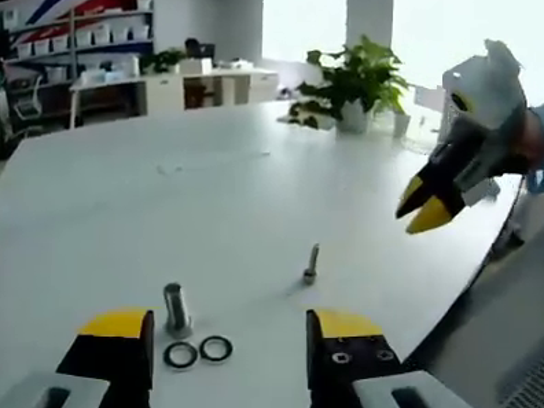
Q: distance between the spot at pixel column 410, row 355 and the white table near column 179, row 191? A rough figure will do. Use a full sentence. Measured in 3D, the distance from the spot at pixel column 410, row 355 to the white table near column 179, row 191 is 19 in.
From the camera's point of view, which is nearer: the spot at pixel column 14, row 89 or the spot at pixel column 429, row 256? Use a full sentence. The nearer to the camera, of the spot at pixel column 14, row 89 and the spot at pixel column 429, row 256, is the spot at pixel column 429, row 256.
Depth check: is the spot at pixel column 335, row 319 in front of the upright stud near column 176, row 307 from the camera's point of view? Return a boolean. true
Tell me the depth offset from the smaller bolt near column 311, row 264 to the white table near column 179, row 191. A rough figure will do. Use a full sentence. Taking the smaller bolt near column 311, row 264 as the reference, the white table near column 179, row 191 is farther away by 8 in.
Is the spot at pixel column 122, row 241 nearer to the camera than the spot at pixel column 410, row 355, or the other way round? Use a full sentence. When the spot at pixel column 410, row 355 and the spot at pixel column 122, row 241 are compared by distance to the camera, the closer is the spot at pixel column 410, row 355.
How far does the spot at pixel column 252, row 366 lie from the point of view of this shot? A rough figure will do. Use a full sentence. The spot at pixel column 252, row 366 appears at a camera distance of 10 in.
